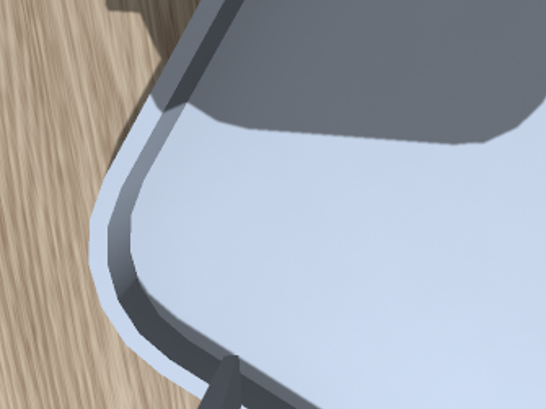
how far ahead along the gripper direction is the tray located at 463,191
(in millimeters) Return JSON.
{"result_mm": 83}
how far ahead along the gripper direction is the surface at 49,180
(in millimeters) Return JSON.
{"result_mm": 99}
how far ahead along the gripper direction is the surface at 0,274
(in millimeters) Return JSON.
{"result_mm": 92}
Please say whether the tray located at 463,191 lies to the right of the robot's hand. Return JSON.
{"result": true}
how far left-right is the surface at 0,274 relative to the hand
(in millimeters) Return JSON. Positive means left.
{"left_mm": 123}
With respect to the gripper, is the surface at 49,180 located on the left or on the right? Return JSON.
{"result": "left"}
